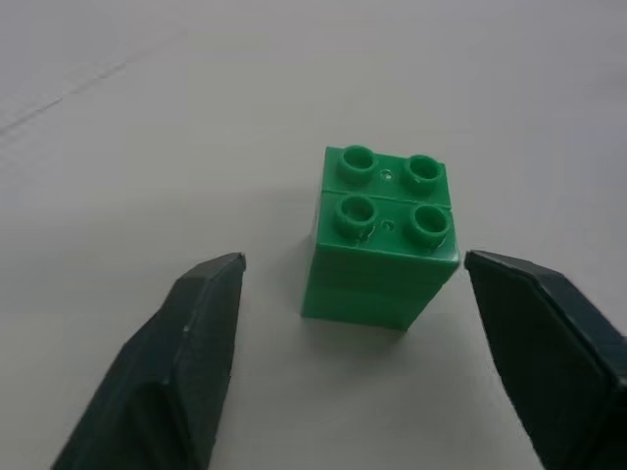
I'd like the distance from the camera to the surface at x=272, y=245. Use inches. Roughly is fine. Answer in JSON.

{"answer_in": 5}

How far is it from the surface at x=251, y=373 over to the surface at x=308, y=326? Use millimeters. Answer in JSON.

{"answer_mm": 19}

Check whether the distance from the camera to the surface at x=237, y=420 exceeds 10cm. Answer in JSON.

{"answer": false}

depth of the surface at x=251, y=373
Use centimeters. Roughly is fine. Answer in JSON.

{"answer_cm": 9}

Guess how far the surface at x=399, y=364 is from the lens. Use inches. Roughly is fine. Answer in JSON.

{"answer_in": 4}

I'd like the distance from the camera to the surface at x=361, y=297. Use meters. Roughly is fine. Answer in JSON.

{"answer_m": 0.09}

